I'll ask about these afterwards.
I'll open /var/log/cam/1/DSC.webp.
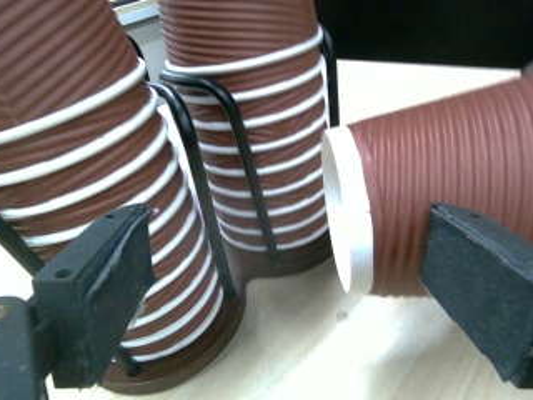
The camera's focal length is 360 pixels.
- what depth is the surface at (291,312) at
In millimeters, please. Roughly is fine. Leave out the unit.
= 211
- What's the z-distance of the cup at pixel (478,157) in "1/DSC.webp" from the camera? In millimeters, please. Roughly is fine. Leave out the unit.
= 115
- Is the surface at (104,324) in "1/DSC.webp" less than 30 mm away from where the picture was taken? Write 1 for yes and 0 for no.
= 0
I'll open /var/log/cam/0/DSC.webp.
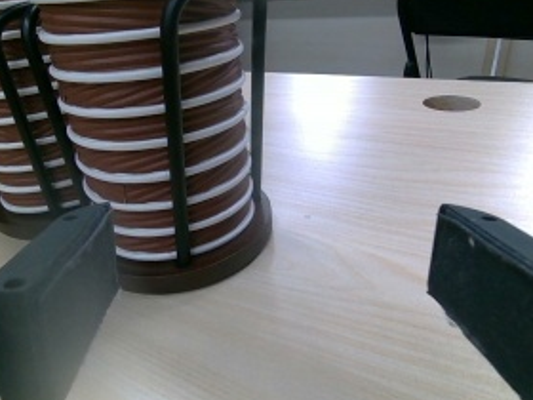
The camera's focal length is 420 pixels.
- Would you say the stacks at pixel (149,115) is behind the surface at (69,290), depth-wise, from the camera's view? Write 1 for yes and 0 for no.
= 1
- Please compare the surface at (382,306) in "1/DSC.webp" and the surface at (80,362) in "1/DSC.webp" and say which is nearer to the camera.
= surface at (80,362) in "1/DSC.webp"
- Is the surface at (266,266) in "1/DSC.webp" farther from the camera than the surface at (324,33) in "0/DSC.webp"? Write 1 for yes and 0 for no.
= 0
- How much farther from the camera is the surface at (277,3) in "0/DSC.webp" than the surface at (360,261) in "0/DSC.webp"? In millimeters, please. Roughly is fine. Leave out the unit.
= 1409
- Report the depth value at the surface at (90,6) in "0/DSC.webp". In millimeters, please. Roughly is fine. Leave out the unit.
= 143
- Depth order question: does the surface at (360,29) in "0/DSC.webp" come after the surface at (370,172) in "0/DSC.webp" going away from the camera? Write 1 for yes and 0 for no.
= 1
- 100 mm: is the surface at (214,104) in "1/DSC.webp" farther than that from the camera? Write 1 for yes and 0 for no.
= 1
